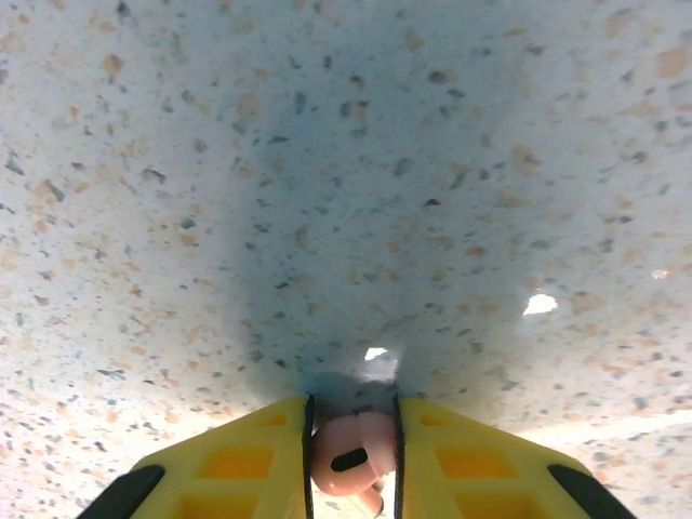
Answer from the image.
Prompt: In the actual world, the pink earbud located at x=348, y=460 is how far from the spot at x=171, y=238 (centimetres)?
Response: Roughly 5.8 cm in a straight line.

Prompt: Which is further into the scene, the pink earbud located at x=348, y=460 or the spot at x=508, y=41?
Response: It's the pink earbud located at x=348, y=460.

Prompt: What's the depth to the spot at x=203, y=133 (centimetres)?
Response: About 7.5 cm.

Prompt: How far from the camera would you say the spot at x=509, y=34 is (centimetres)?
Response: 6.3 cm or so.

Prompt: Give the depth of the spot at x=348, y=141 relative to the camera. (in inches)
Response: The camera is 2.9 in from the spot at x=348, y=141.

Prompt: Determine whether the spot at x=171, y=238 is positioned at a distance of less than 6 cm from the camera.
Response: no

